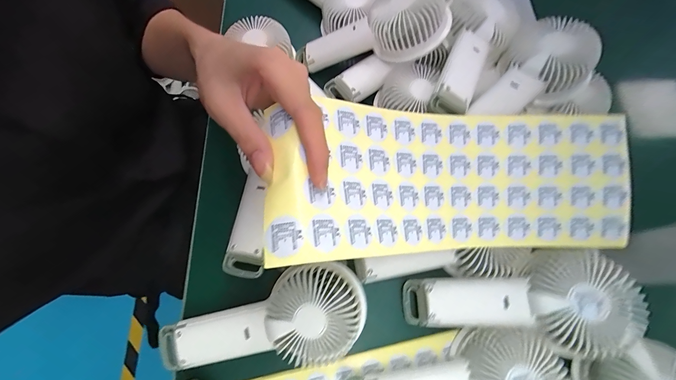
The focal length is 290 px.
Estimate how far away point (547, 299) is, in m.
0.239
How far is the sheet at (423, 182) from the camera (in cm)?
22.1
